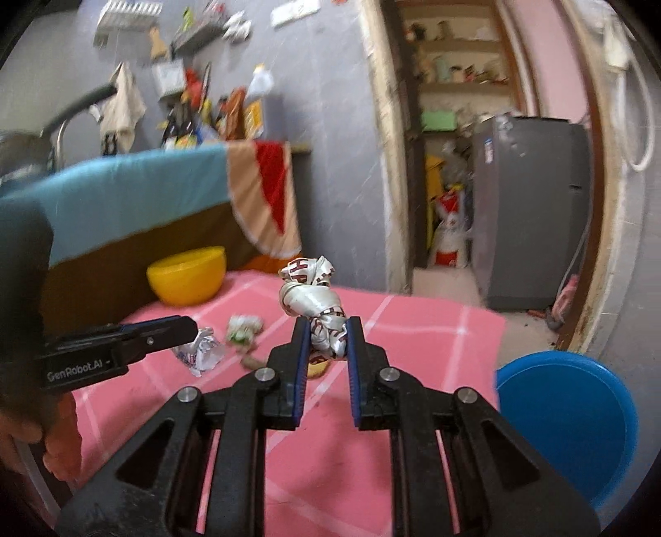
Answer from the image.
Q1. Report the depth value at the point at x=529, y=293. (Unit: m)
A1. Maybe 0.845 meters.

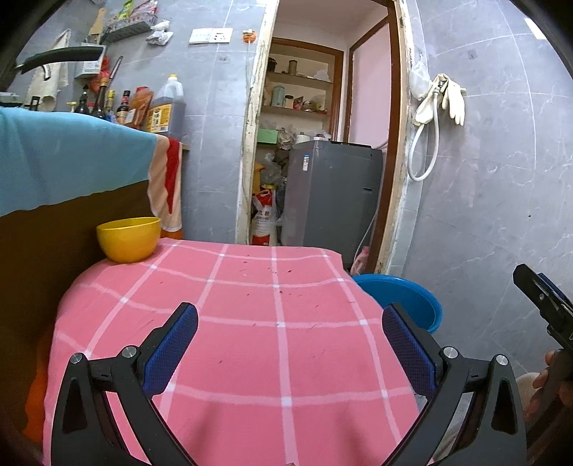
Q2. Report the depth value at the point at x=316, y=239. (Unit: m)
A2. Maybe 1.324 meters.

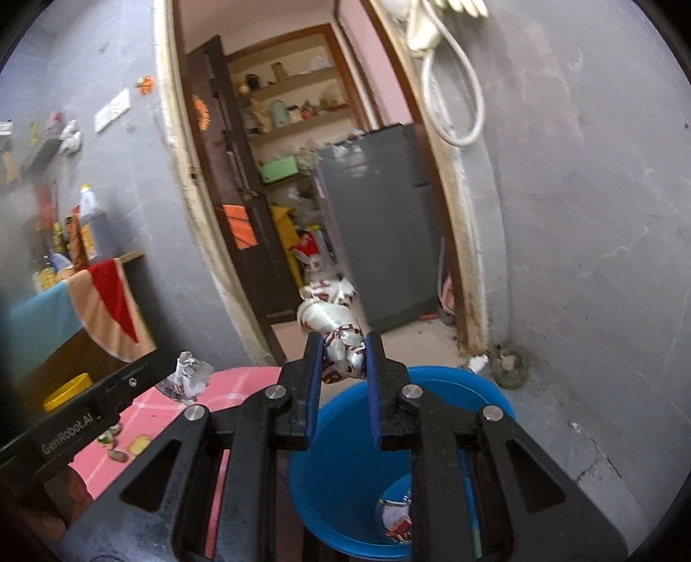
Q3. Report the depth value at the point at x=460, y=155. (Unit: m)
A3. Maybe 0.619 meters.

